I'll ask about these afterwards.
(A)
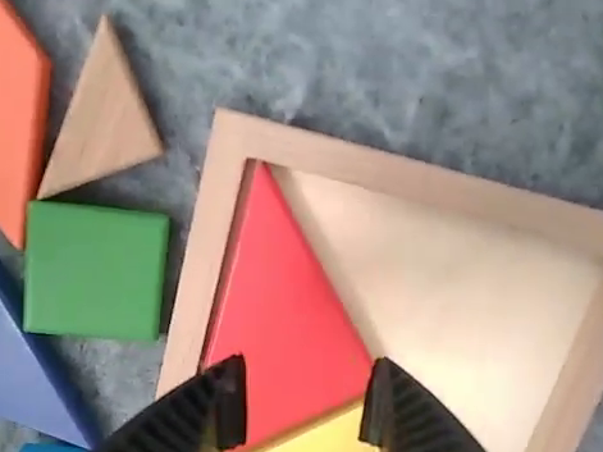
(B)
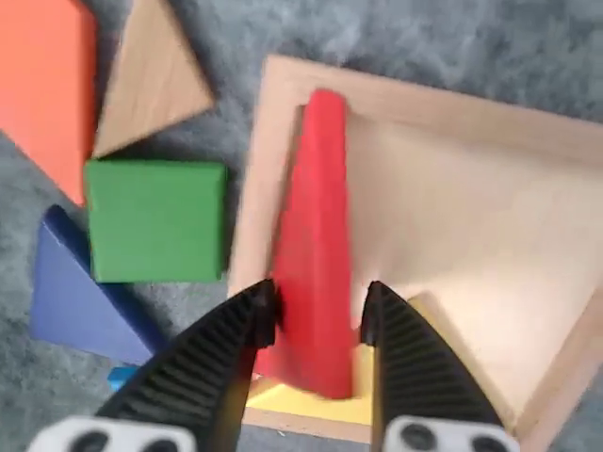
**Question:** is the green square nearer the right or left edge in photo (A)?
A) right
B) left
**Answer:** B

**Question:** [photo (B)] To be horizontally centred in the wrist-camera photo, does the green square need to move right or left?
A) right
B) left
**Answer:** A

